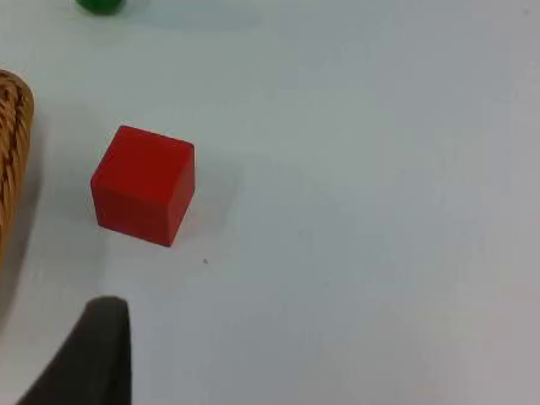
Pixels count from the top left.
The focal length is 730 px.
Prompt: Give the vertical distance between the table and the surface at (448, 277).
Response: 0.0 cm

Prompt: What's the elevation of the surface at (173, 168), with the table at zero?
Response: 4.9 cm

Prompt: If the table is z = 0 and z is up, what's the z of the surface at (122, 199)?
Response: 4.1 cm

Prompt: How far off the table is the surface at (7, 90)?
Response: 6.1 cm

